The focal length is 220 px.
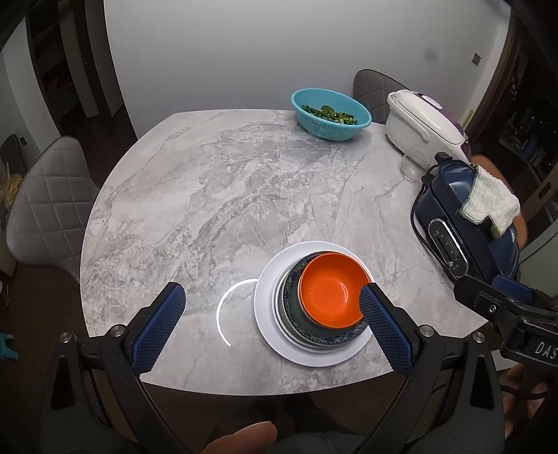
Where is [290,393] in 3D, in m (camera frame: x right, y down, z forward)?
(0.029, 0.267, 0.269)

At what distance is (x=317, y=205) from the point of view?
0.46m

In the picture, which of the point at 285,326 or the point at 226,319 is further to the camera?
the point at 226,319

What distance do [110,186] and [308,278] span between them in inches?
21.41

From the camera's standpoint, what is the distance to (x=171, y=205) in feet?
1.43

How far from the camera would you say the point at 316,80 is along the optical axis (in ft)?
3.01

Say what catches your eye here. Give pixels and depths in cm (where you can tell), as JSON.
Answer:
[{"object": "grey marble desk", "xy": [216, 196], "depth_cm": 45.7}, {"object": "quilted grey chair", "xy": [49, 199]}, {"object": "plain white wall", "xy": [244, 52], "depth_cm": 76.1}]

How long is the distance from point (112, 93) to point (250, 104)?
7.107ft

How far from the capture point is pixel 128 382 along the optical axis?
0.136 feet

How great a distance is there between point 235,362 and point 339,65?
124.2 centimetres

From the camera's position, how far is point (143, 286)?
33.9cm

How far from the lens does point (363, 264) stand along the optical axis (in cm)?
37.1

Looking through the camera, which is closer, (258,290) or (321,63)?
(258,290)

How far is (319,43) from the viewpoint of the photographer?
2.402 feet

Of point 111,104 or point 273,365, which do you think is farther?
point 111,104

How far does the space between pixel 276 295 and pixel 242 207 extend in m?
0.20

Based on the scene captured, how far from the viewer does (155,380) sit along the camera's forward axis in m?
0.25

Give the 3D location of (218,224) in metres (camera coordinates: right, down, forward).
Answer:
(-0.108, -0.004, 0.421)
